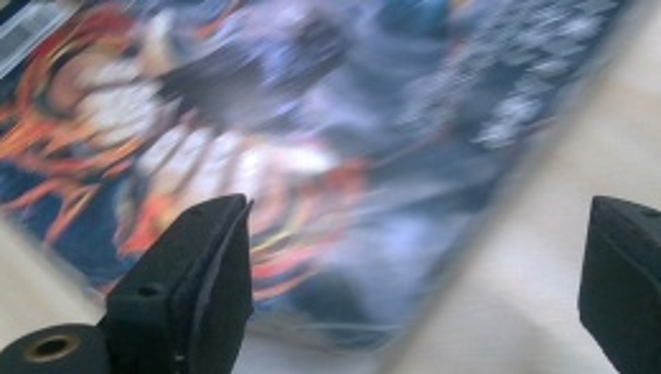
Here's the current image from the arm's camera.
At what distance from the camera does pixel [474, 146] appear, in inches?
~5.7 inches.

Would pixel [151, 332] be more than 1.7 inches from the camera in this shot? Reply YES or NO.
YES.

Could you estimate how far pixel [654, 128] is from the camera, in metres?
~0.146 metres.

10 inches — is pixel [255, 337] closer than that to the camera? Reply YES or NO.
YES.

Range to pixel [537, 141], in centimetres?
~14.3 centimetres.

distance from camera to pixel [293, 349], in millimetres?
~132 millimetres.

